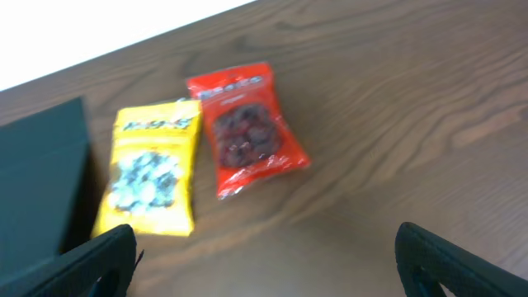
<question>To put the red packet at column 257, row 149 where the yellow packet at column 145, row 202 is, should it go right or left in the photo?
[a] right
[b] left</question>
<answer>b</answer>
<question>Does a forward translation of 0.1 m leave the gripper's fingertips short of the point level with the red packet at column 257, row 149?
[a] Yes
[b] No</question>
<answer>a</answer>
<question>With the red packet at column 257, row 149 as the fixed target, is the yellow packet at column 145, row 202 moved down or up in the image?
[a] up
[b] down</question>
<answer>a</answer>
